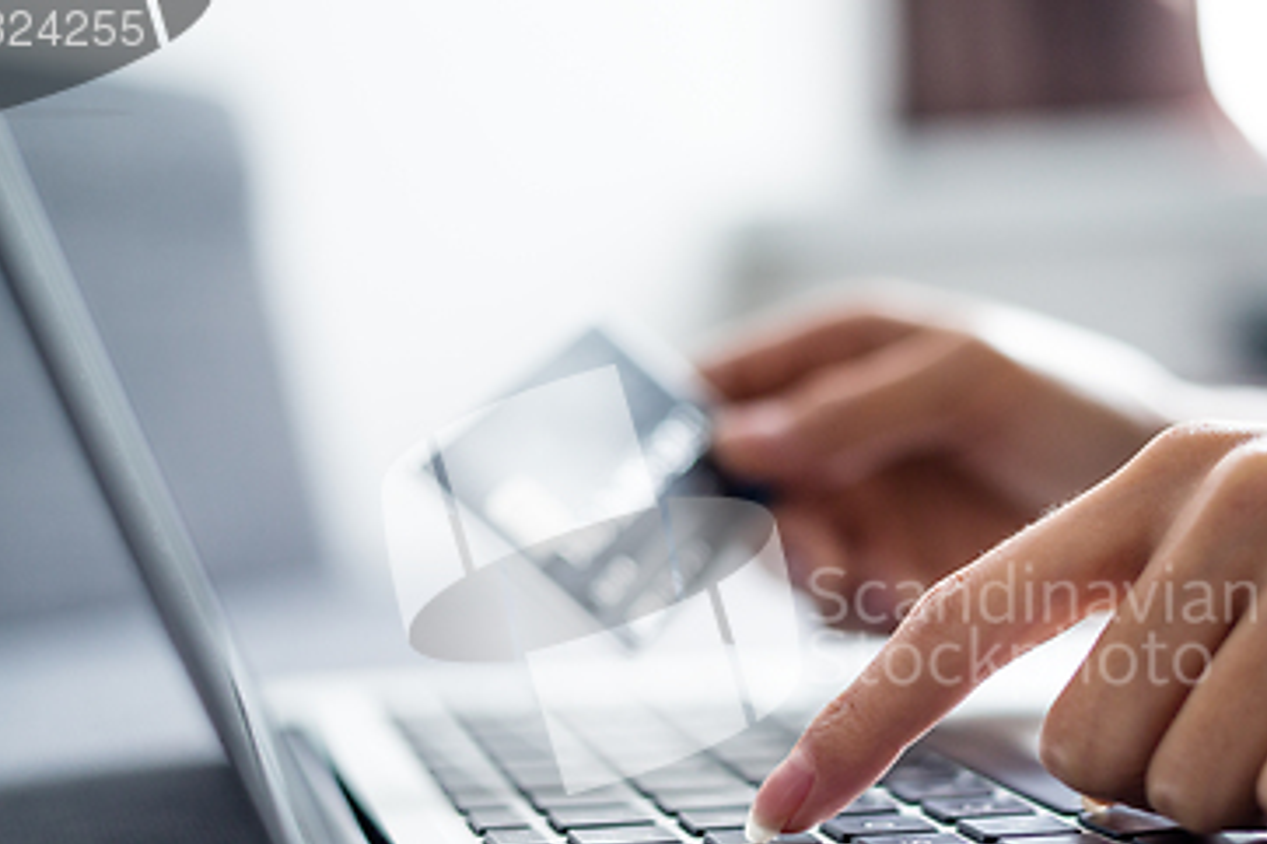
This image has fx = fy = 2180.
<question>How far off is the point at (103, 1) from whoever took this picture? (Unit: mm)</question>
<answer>469</answer>
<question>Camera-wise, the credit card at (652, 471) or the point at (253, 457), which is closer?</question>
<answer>credit card at (652, 471)</answer>
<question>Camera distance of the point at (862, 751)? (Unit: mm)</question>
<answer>405</answer>
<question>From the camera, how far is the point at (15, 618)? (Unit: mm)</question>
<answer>766</answer>
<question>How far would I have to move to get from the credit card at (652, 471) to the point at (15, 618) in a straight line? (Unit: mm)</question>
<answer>275</answer>
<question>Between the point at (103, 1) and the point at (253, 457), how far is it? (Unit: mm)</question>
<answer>475</answer>
